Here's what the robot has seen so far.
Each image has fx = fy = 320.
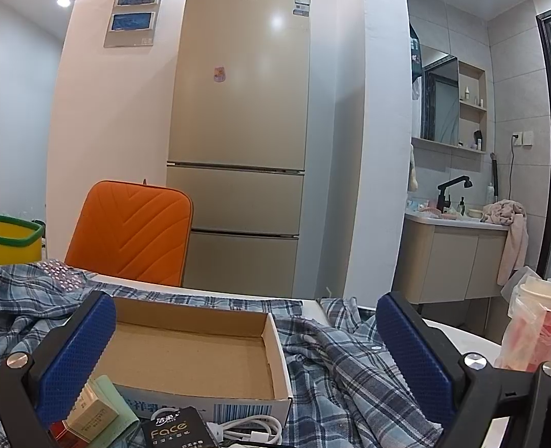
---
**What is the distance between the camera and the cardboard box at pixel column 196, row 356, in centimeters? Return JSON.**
{"estimate_cm": 35.0}

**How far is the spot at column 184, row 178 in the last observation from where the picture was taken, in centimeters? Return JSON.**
{"estimate_cm": 112.9}

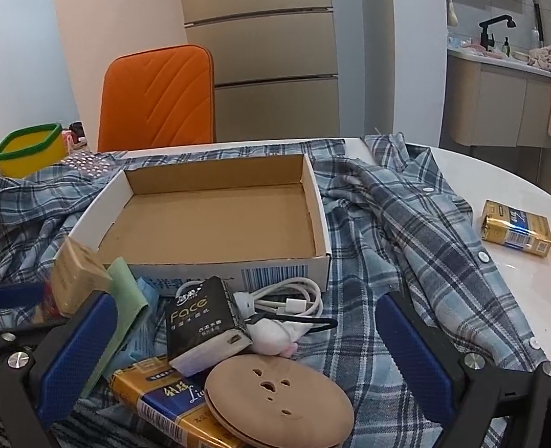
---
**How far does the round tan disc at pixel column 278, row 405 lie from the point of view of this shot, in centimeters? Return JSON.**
{"estimate_cm": 13.6}

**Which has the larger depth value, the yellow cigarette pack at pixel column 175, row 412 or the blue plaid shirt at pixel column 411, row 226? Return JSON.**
{"estimate": "blue plaid shirt"}

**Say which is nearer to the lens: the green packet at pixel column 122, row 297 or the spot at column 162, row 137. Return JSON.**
{"estimate": "green packet at pixel column 122, row 297"}

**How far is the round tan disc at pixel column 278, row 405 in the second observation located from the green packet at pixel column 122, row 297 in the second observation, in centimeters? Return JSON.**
{"estimate_cm": 11.7}

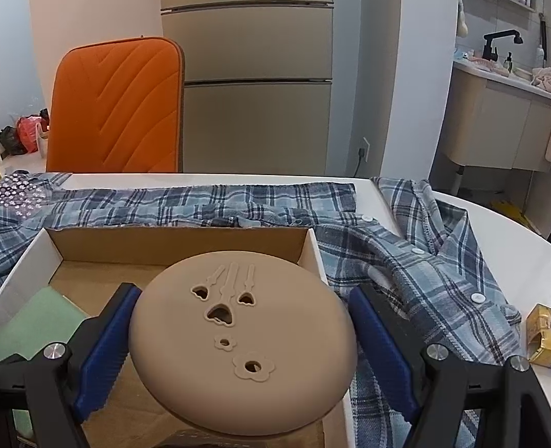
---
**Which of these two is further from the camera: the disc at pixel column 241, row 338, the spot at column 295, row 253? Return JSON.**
{"estimate": "spot at column 295, row 253"}

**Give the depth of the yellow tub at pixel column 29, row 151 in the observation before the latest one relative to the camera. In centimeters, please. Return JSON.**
{"estimate_cm": 39.4}

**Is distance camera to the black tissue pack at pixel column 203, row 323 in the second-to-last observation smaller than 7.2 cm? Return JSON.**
{"estimate": false}

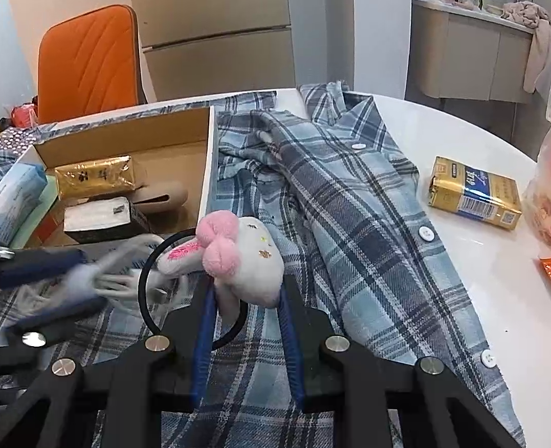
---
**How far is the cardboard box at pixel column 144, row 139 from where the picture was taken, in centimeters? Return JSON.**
{"estimate_cm": 31.4}

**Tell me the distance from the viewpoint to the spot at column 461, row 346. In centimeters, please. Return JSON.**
{"estimate_cm": 15.0}

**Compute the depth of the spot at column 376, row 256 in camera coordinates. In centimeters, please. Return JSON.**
{"estimate_cm": 17.3}

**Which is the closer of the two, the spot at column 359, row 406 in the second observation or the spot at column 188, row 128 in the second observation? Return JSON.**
{"estimate": "spot at column 359, row 406 in the second observation"}

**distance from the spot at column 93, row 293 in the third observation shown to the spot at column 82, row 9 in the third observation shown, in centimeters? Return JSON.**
{"estimate_cm": 156.4}

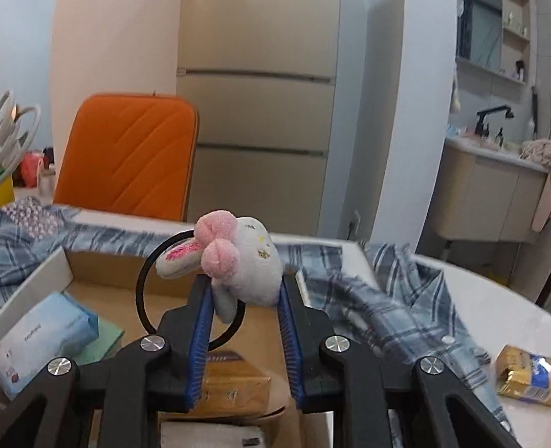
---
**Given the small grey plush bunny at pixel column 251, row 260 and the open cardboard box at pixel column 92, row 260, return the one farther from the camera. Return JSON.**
{"estimate": "open cardboard box"}

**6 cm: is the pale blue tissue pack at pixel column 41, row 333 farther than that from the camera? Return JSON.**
{"estimate": true}

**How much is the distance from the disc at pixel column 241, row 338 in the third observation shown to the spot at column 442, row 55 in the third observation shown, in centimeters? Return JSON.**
{"estimate_cm": 119.1}

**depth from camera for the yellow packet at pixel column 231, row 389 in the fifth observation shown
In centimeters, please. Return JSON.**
{"estimate_cm": 12.7}

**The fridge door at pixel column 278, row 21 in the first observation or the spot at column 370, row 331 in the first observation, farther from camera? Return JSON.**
{"estimate": "fridge door at pixel column 278, row 21 in the first observation"}

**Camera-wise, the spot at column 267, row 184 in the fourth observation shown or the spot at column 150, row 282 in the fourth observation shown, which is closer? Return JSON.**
{"estimate": "spot at column 150, row 282 in the fourth observation shown"}

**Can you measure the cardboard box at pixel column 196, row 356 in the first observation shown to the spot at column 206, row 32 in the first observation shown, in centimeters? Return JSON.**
{"estimate_cm": 114.8}

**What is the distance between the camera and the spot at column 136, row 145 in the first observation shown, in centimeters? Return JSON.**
{"estimate_cm": 156.1}

